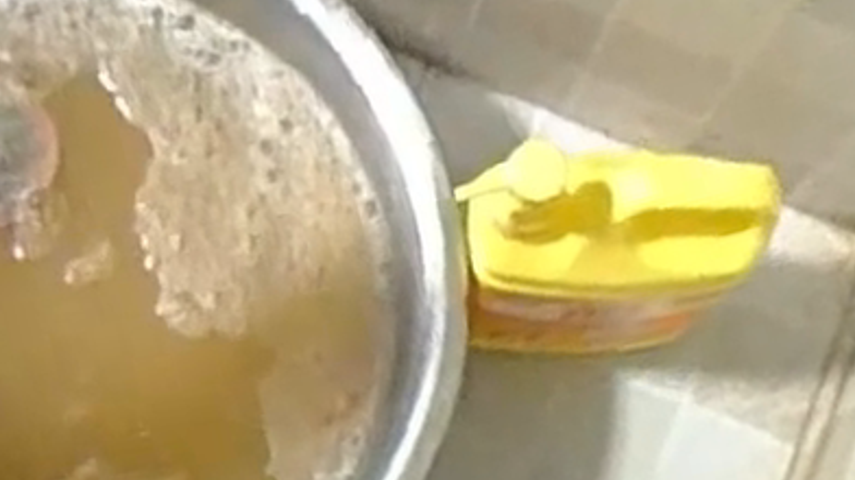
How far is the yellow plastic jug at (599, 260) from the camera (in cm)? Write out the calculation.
Opposite edges: (459, 209), (780, 209)
True span ≈ 17.3 cm
Apparent span = 780 - 459 = 321 px
Focal length ≈ 1510 px
Distance = focal length · true span / apparent span = 1510 · 17.3 / 321 = 81.4 cm
